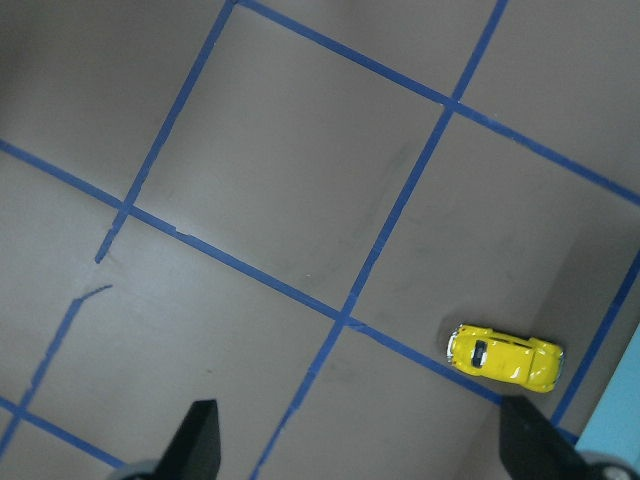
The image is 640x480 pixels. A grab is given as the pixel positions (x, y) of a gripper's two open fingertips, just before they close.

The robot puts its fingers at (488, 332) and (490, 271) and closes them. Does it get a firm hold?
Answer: No

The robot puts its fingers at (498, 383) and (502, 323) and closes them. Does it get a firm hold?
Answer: Yes

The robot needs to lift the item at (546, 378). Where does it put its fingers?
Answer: [[494, 385], [510, 323]]

